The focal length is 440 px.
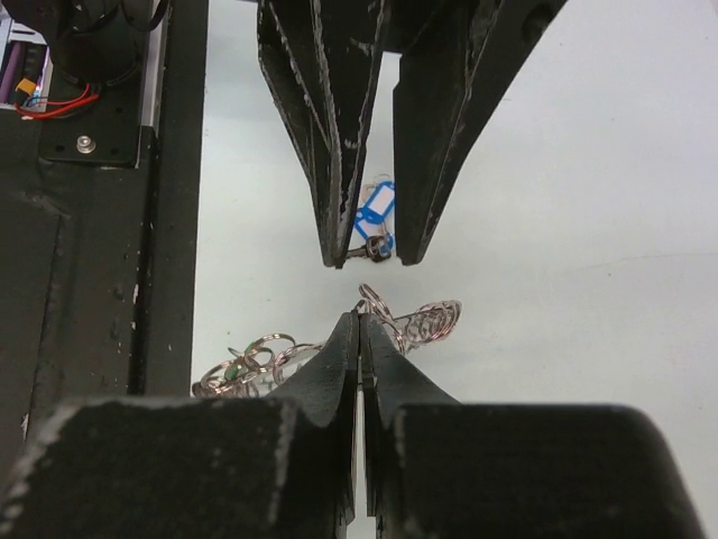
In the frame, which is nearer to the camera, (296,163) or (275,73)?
(275,73)

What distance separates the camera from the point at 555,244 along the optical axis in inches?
17.54

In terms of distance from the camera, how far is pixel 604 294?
1.444ft

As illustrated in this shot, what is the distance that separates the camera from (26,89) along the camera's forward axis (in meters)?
0.365

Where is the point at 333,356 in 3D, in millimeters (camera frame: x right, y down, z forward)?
(-7, 20, 102)

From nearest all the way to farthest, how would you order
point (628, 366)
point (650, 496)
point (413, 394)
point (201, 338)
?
1. point (650, 496)
2. point (413, 394)
3. point (201, 338)
4. point (628, 366)

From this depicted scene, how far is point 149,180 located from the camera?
1.209 ft

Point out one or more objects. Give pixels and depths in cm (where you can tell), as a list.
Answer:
- blue-tagged key (376, 213): 40.2 cm
- keyring (430, 320)

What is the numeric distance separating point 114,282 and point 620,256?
1.576 ft

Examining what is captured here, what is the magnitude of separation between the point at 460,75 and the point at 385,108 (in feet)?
1.144

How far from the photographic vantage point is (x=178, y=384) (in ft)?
1.087

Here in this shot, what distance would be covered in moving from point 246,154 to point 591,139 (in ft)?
1.267

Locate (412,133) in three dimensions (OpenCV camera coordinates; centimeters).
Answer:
(1.5, -4.5, 14.1)

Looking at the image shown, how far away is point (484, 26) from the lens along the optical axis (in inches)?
4.43

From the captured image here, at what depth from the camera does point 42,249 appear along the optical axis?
1.081 feet

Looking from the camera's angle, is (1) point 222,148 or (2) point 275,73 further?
(1) point 222,148

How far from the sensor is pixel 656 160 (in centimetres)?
51.6

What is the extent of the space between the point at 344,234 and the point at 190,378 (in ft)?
0.832
